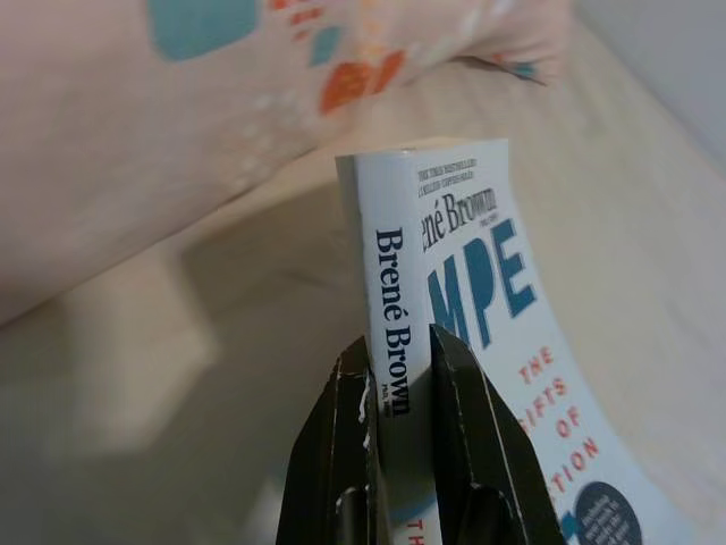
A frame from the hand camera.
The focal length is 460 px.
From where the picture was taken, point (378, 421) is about 9 centimetres away.
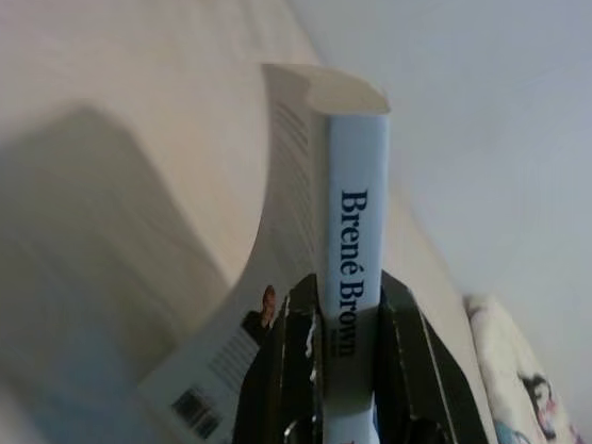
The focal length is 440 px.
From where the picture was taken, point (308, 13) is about 83 centimetres away.
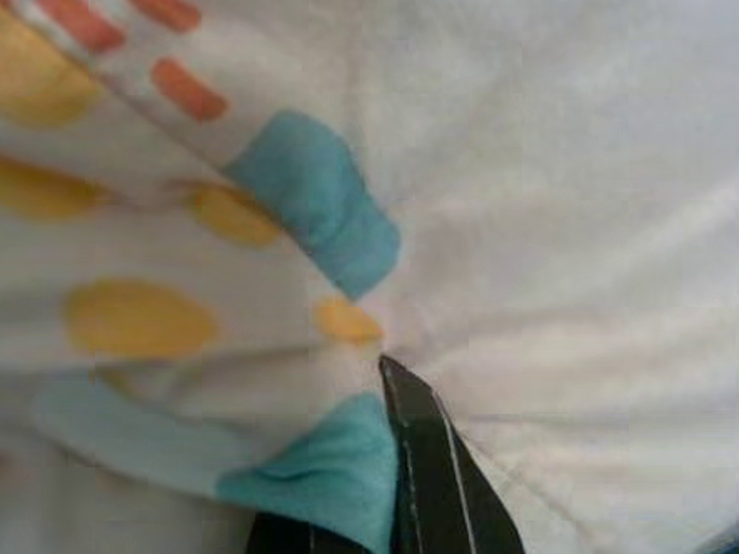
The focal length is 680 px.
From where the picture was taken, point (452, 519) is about 7 centimetres away.
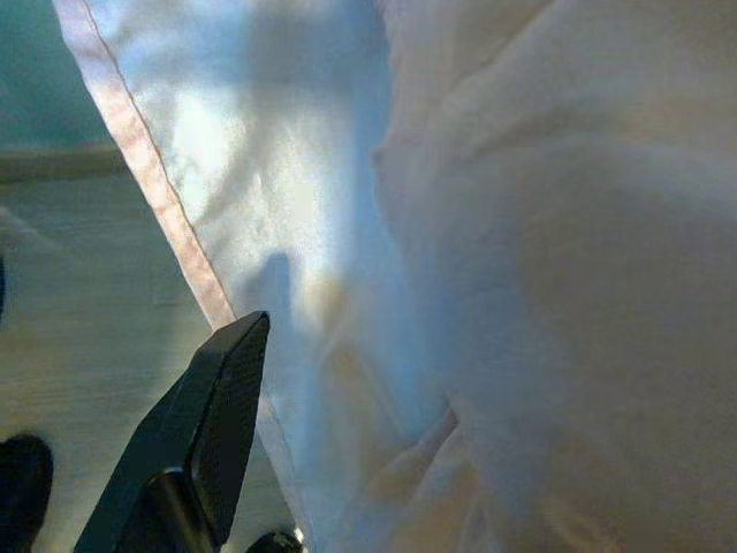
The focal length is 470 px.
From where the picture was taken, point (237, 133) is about 15 centimetres away.
